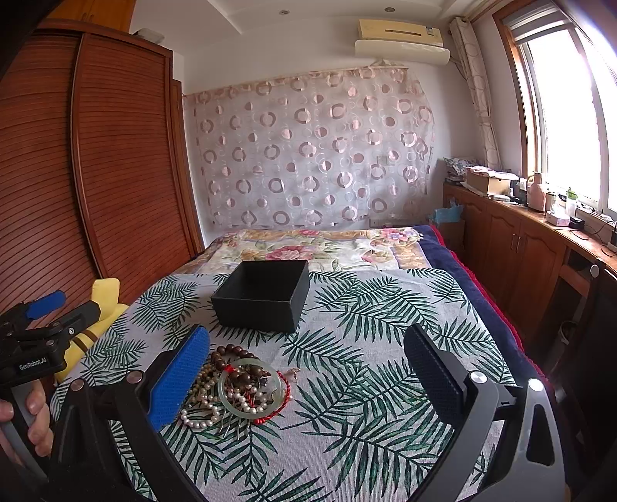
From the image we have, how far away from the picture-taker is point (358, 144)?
6.227ft

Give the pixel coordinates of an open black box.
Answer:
(262,295)

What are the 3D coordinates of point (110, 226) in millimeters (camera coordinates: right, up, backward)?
(-857, 148, -762)

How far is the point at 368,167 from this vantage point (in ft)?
6.49

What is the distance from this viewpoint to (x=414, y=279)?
422 millimetres

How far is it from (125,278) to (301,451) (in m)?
1.08

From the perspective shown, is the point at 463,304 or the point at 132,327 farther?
the point at 132,327

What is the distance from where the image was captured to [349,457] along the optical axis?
162mm

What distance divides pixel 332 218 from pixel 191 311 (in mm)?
1942

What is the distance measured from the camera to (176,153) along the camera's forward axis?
1195 millimetres

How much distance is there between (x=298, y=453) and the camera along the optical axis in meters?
0.17

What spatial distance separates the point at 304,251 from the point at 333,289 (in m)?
0.91

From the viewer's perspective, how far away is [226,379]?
230 millimetres

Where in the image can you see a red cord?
(288,392)

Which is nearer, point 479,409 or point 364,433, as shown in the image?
point 479,409

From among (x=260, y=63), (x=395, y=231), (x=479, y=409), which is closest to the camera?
(x=479, y=409)

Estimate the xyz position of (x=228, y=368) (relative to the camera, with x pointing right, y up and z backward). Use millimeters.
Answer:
(-85, -117, -230)

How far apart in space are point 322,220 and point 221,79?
5.852ft

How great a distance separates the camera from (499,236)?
3.816ft

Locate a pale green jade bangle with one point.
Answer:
(249, 388)
